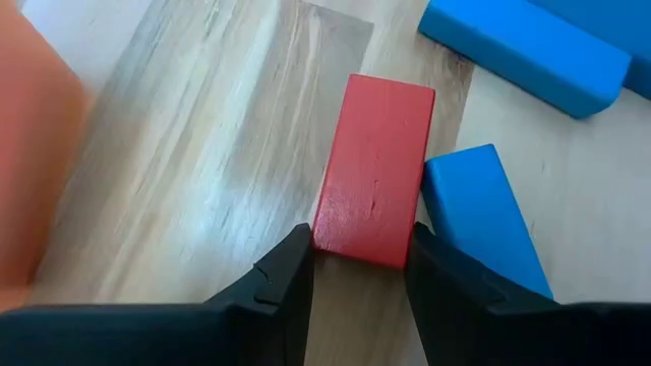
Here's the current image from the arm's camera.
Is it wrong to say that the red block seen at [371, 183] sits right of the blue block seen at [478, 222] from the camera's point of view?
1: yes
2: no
1

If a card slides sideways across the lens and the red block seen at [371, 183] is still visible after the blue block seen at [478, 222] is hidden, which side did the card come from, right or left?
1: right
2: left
1

